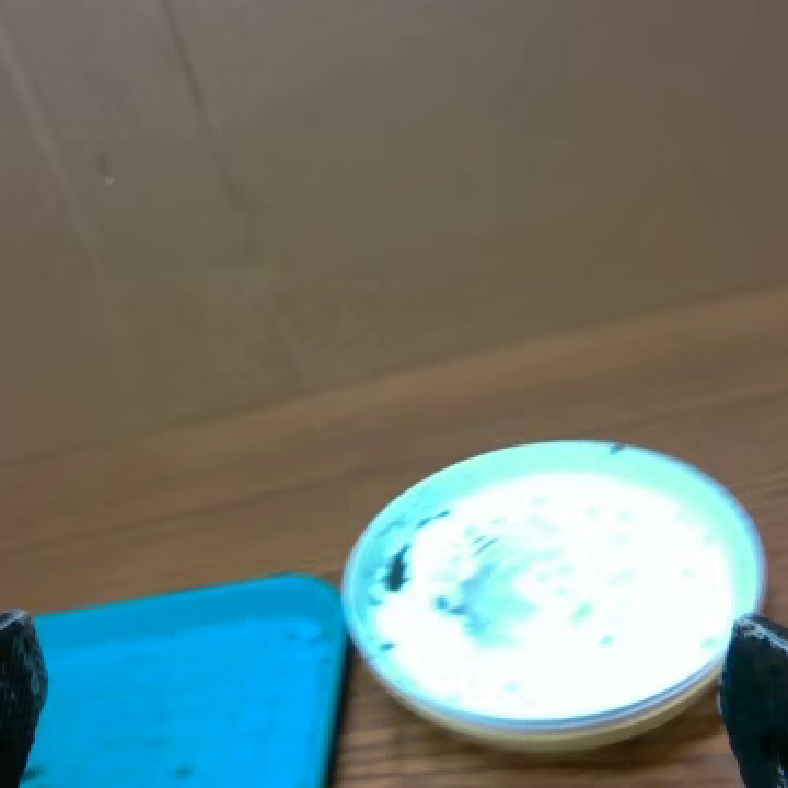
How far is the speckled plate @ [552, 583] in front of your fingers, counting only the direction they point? About 19.6 cm, forward only.
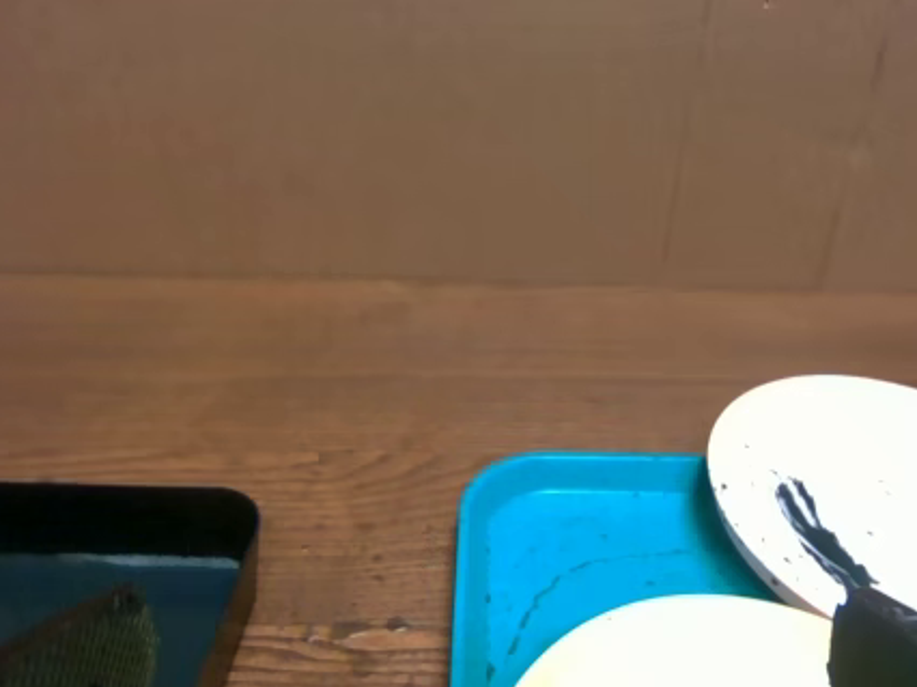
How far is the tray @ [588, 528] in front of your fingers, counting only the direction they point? About 20.6 cm, forward only.
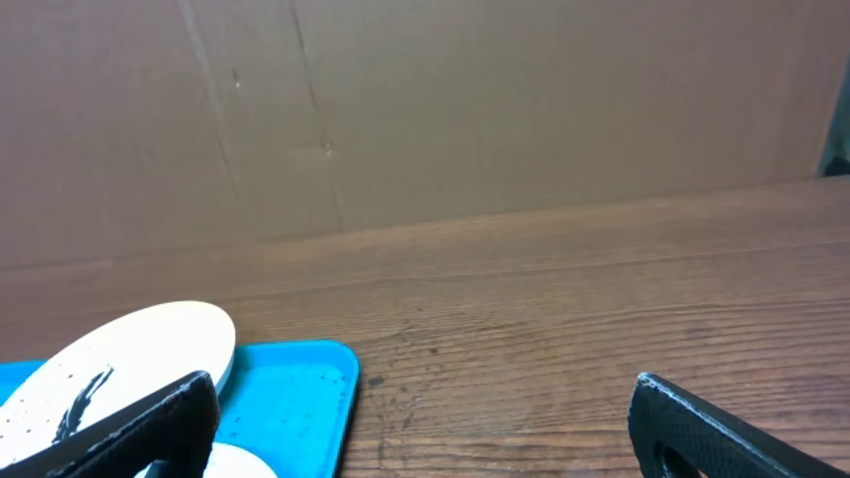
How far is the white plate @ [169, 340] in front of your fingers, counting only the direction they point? About 26.4 cm, forward only.
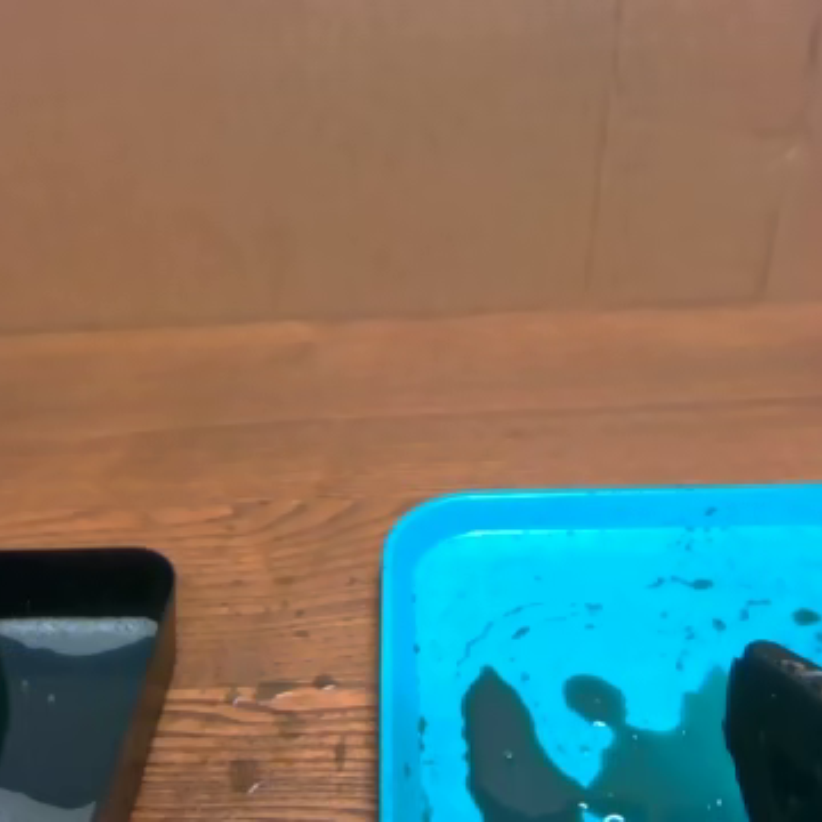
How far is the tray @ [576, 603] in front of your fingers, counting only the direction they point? About 18.4 cm, forward only.
